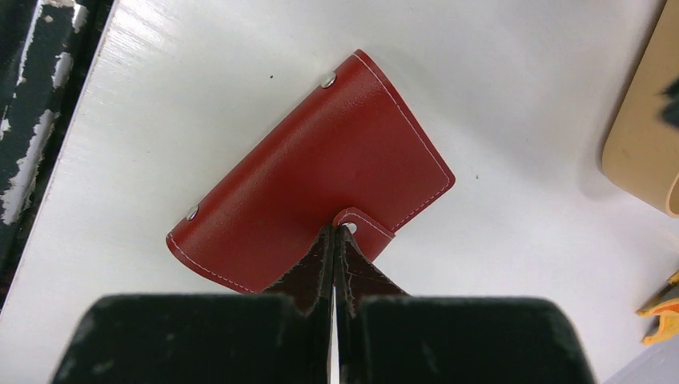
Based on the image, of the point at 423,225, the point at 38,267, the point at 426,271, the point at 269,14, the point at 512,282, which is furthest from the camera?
the point at 512,282

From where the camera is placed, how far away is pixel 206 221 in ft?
0.440

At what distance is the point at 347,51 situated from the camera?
0.419ft

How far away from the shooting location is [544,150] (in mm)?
191

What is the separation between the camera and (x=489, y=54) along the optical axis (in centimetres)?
14.7

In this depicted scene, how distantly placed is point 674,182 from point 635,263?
0.189 meters

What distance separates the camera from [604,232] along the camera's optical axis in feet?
0.862

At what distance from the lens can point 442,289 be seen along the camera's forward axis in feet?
0.764

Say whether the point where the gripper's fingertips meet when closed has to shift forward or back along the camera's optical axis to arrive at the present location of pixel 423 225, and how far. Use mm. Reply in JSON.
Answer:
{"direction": "forward", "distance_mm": 43}

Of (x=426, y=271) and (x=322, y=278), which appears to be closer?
(x=322, y=278)

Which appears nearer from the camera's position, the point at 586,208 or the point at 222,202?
the point at 222,202

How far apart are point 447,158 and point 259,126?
9.3 centimetres

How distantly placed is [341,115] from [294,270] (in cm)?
6.1

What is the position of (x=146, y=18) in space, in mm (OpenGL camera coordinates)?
(-57, 53, -103)

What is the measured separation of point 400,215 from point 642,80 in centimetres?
14.3

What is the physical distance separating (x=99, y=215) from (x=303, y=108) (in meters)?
0.088

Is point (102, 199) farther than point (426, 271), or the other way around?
point (426, 271)

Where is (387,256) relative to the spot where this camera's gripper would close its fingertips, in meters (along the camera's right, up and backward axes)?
(0.030, -0.019, -0.047)

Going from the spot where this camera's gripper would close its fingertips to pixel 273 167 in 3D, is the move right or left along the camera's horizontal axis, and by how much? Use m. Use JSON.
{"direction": "left", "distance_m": 0.023}

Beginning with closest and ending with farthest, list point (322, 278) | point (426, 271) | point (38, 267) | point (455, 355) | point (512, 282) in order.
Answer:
1. point (455, 355)
2. point (322, 278)
3. point (38, 267)
4. point (426, 271)
5. point (512, 282)

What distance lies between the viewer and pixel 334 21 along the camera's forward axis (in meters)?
0.120

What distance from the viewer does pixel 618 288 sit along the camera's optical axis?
1.087 feet

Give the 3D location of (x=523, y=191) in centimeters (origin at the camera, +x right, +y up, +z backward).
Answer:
(11.0, 0.1, -20.4)

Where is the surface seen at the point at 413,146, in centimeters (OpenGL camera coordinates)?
(3.1, 1.9, -14.2)

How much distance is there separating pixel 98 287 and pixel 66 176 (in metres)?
0.055

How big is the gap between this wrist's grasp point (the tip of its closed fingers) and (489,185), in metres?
0.098

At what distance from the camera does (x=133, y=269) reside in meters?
0.148
